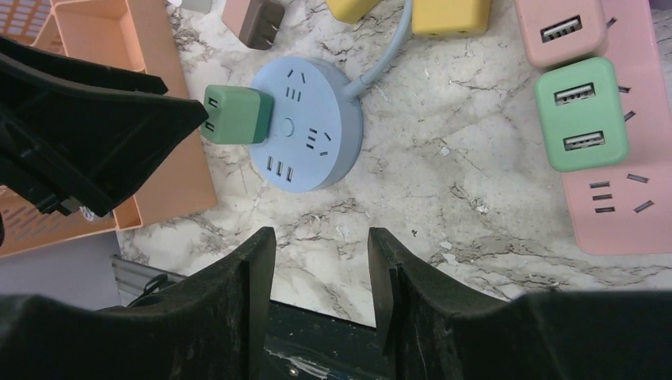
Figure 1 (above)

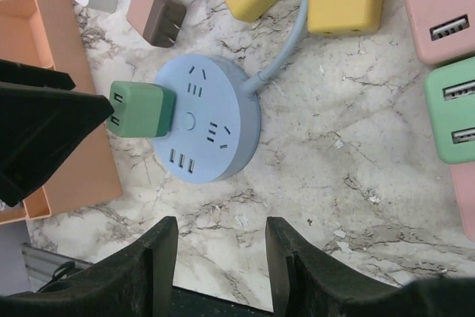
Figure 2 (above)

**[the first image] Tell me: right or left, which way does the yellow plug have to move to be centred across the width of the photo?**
left

